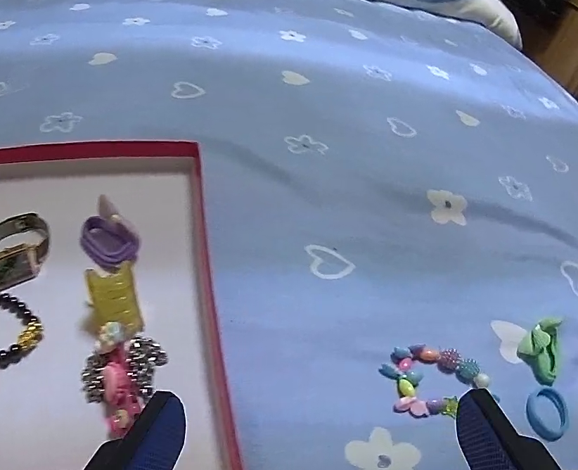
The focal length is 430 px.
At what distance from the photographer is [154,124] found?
1.326 feet

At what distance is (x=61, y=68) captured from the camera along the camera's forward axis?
1.523 feet

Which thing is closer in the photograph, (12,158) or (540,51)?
(12,158)

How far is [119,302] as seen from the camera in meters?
0.23

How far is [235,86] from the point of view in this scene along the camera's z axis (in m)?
0.48

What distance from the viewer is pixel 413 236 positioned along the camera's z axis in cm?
35.3

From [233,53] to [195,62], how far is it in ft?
0.20

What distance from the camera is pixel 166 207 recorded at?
0.33 metres

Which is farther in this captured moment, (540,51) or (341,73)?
(540,51)

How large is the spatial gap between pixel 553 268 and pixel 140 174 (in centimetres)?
38.2

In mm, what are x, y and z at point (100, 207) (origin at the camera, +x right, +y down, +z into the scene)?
(-133, -21, 288)

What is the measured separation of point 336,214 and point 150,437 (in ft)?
0.93

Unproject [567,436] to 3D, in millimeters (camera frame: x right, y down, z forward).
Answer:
(187, 132, 226)

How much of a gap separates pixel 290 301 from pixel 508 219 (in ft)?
0.85

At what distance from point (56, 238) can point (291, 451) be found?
8.54 inches

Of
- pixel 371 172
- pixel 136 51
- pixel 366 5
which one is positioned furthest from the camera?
pixel 366 5

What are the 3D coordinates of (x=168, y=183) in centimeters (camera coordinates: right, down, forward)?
(-9.8, -4.3, 34.5)

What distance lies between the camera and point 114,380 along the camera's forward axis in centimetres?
19.6

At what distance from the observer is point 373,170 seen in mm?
414

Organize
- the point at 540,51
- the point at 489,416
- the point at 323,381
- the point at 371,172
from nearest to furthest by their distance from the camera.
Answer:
the point at 489,416 < the point at 323,381 < the point at 371,172 < the point at 540,51

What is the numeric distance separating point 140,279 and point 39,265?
0.07 m

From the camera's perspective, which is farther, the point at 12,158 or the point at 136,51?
the point at 136,51

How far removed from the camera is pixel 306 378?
0.24 metres
